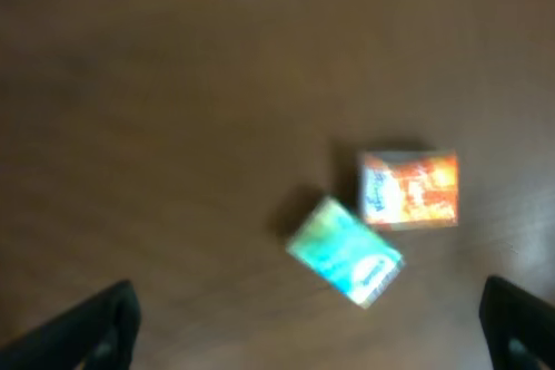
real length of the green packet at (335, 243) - 0.080 metres
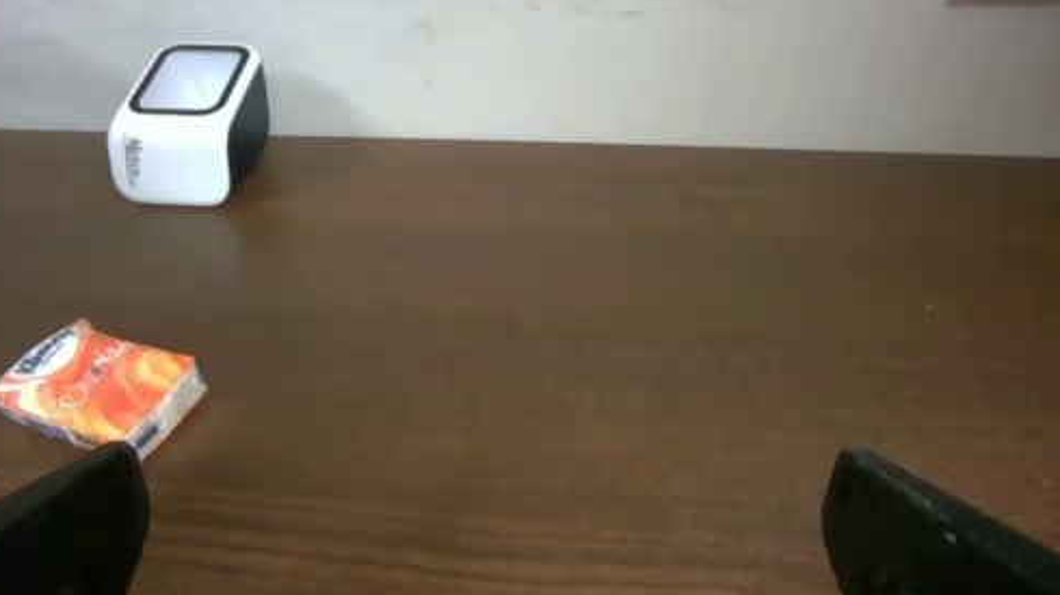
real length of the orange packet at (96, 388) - 0.082 metres
